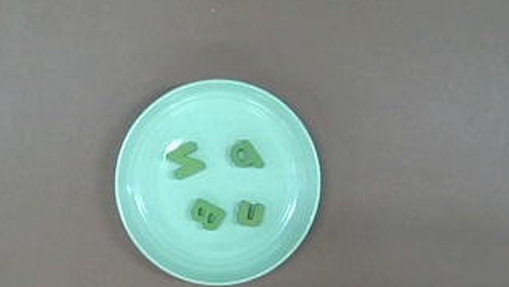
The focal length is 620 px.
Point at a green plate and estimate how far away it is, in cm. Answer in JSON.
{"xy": [218, 165], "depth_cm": 62.1}
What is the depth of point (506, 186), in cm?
64.3
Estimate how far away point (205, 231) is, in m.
0.626
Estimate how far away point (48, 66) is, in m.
0.608
